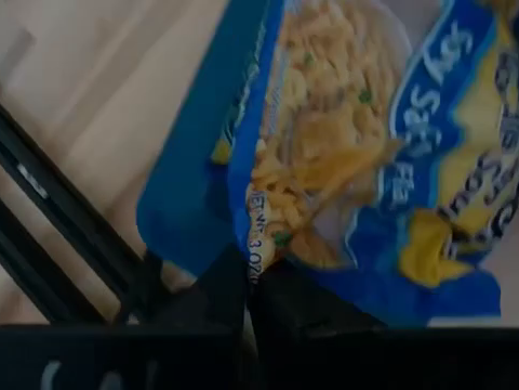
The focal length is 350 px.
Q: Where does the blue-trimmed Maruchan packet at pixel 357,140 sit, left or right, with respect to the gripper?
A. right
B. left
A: A.
